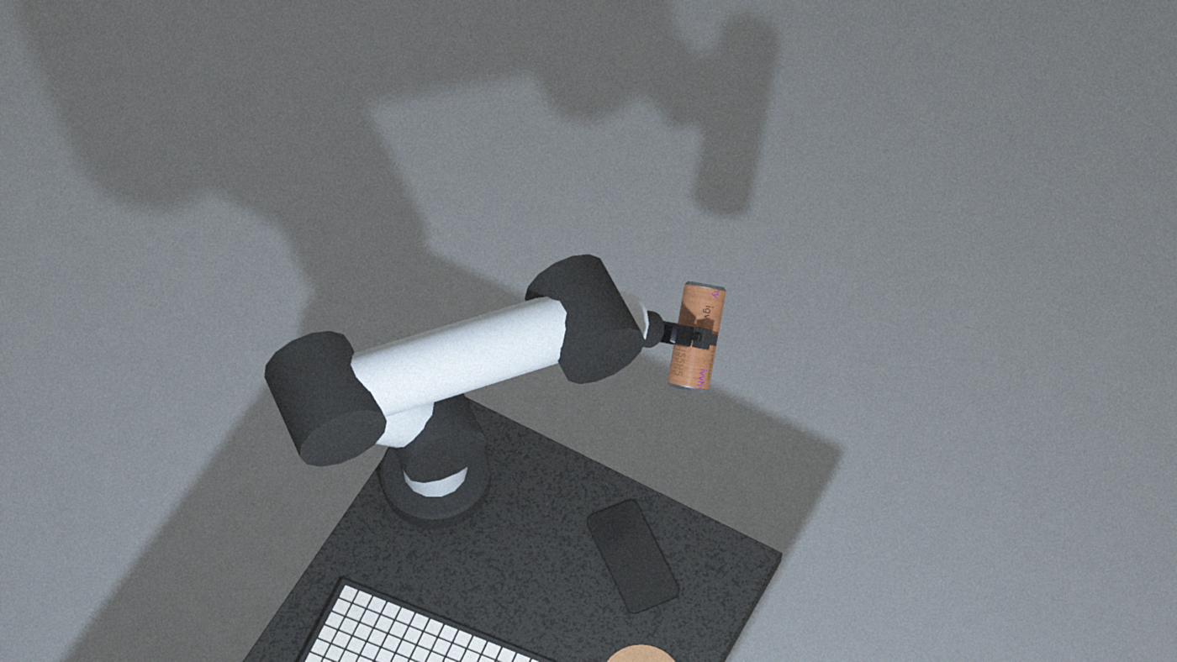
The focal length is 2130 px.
Input: More than 18 feet between the camera and the phone at x=632, y=557? Write 1 for yes and 0 for no.
Output: 0
Input: Point x=698, y=506 further away than the can at x=700, y=315? Write 1 for yes and 0 for no.
Output: 1
Input: Let me know the depth of point x=404, y=497. Reply in plain English.
Output: Roughly 8.6 feet.
